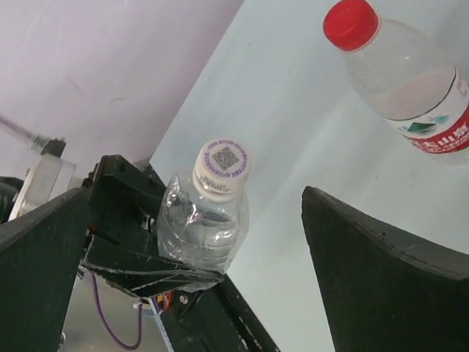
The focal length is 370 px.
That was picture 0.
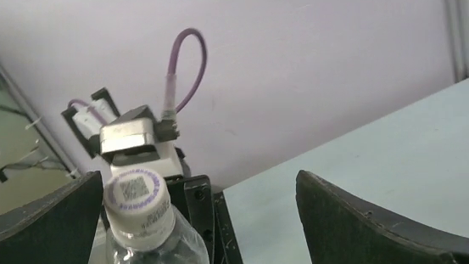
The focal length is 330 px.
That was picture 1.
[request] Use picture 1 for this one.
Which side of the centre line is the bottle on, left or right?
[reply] left
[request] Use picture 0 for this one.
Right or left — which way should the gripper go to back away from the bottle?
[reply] left
